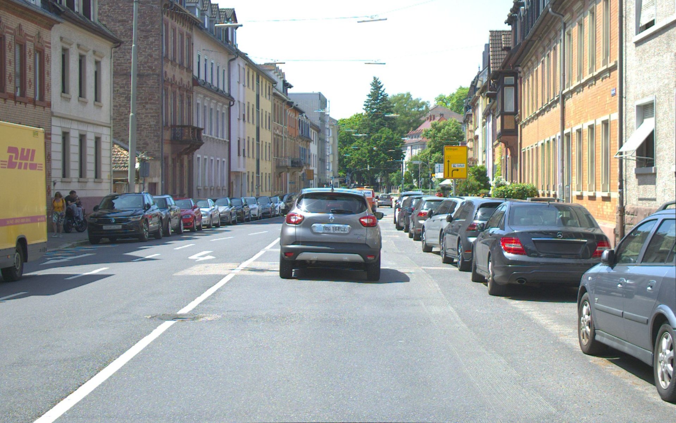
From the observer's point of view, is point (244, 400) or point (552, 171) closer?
point (244, 400)

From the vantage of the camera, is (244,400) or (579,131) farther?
(579,131)

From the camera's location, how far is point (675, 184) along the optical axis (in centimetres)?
2509

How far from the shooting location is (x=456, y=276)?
68.8ft

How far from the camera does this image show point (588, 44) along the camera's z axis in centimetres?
3685

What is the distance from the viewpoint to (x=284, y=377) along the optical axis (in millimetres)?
9876

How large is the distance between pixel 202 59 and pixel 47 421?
216 ft

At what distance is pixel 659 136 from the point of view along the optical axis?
2761 centimetres

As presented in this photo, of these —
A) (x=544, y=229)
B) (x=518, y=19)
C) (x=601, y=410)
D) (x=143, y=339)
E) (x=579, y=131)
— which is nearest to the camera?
(x=601, y=410)

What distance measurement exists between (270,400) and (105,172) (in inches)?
1702

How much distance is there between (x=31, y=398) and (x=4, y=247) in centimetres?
1081

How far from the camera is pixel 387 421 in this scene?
8.11 m

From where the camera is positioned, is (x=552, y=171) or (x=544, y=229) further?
(x=552, y=171)

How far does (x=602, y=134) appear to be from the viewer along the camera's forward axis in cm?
3441

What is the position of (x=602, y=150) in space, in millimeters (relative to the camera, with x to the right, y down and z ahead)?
(7631, -1612, 34449)

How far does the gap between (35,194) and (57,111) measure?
23998 millimetres

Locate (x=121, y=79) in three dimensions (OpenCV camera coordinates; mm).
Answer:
(-9484, -5628, 53528)

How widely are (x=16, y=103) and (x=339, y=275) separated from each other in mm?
21946

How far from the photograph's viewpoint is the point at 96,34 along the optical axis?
49642 millimetres

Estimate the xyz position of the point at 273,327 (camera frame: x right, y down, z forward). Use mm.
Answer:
(-682, 1314, 13285)

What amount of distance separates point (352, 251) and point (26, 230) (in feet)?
18.2

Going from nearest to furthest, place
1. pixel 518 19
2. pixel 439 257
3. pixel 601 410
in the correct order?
1. pixel 601 410
2. pixel 439 257
3. pixel 518 19

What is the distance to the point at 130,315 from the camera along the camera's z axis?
47.2ft
